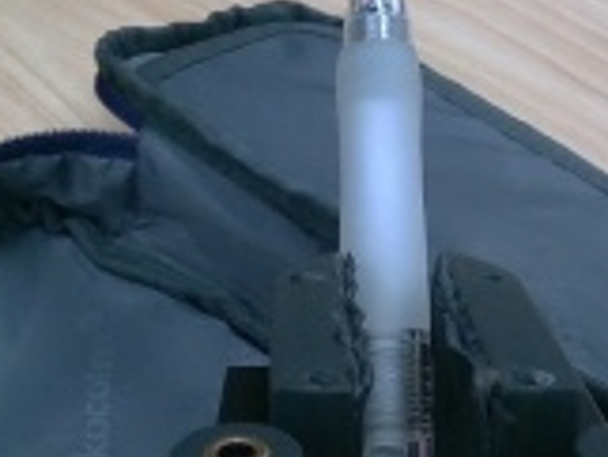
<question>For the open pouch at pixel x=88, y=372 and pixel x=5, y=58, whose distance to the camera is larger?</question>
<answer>pixel x=5, y=58</answer>
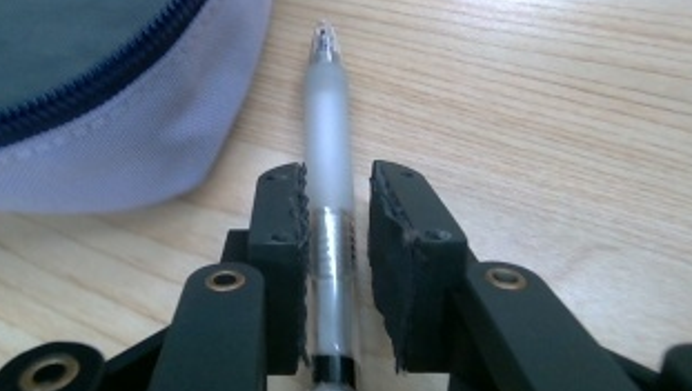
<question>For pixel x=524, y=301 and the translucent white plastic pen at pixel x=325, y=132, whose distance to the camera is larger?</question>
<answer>the translucent white plastic pen at pixel x=325, y=132</answer>
